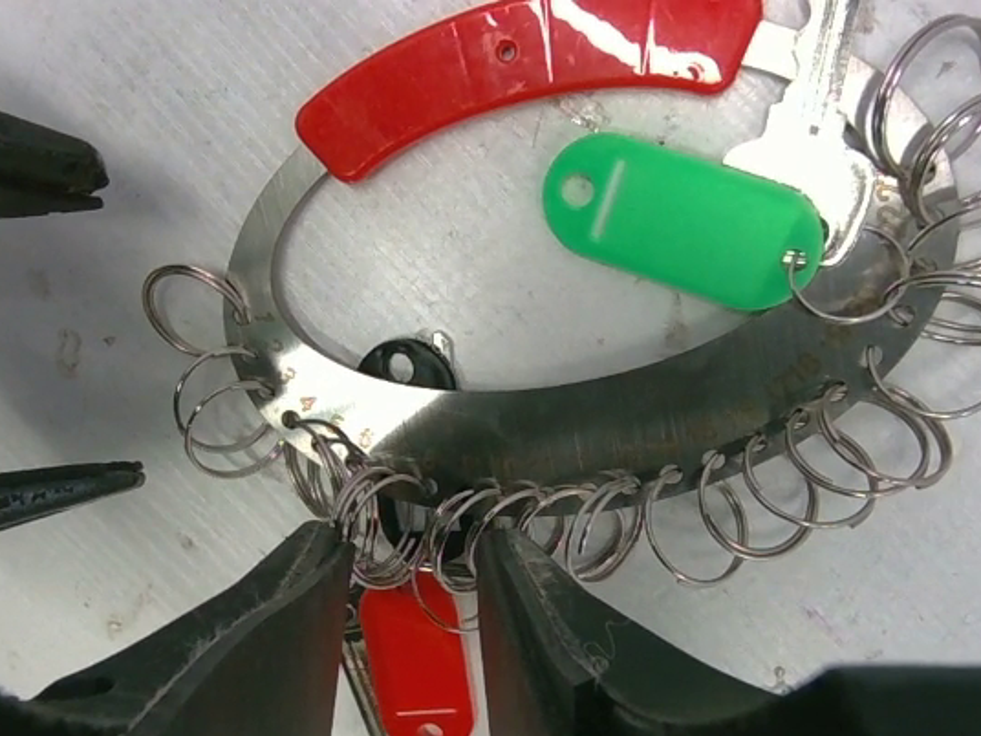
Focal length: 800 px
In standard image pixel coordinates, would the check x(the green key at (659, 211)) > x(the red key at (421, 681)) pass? yes
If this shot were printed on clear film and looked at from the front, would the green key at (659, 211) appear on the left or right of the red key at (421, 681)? right
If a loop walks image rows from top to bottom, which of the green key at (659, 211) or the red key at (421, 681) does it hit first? the green key
